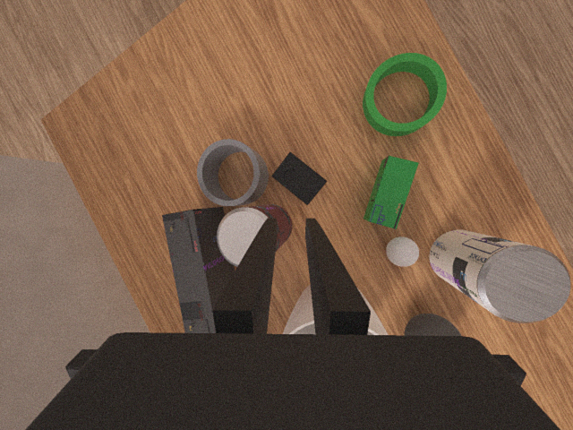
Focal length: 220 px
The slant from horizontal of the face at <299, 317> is 88°.
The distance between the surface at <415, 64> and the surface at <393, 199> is 7 inches.
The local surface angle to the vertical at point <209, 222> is 0°.
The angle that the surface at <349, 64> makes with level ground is 0°.
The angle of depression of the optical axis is 79°.
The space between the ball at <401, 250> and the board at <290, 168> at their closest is 5 inches.
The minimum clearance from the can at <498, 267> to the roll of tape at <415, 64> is 6 inches.
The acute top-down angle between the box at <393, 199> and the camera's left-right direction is 74°.
